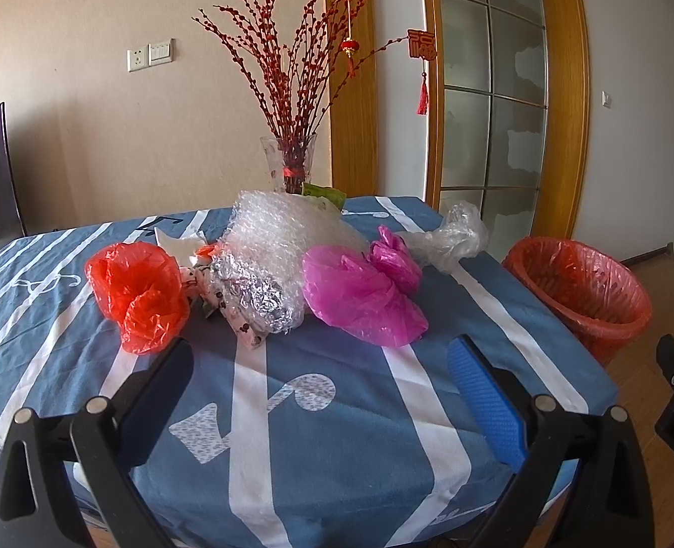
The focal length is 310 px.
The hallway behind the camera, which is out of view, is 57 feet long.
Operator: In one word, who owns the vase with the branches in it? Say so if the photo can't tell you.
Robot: Unknown
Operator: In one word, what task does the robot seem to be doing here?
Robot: Tidying
Operator: What's the depth of the pink plastic bag located at (364, 294) in this frame (centimeters)? Just the number.
Robot: 27.1
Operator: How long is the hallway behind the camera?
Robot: The hallway behind the camera is 57 feet long.
Operator: Which is at less depth: pixel (364, 220) or pixel (490, 199)?
Robot: pixel (364, 220)
Operator: How far from the camera would you say the blue striped table located at (274, 429) is (centimeters)? Just the number.
Robot: 20.1
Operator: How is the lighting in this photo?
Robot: Soft indoor daylight, fairly even
Operator: The red plastic bag located at (138, 294) closer than 20 cm to the lens?
Robot: no
